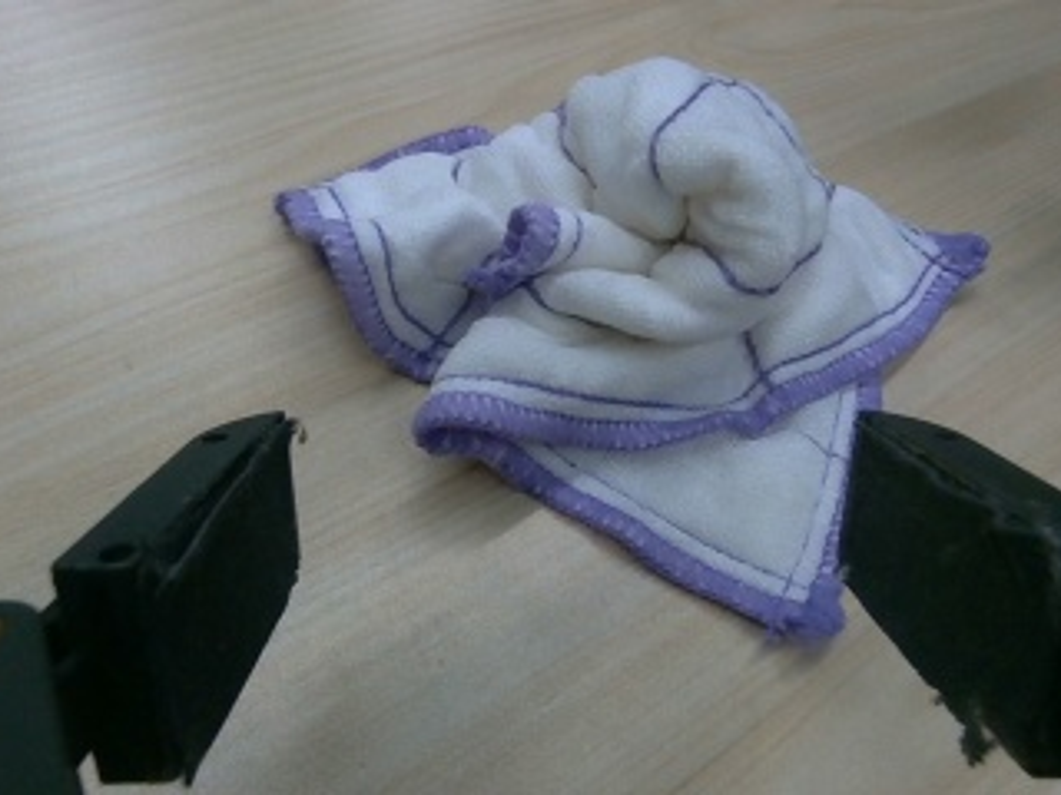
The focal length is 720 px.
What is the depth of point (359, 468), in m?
0.141
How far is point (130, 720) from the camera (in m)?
0.064
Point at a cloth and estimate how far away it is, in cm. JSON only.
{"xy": [641, 316], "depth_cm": 14.0}
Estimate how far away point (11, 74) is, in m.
0.203
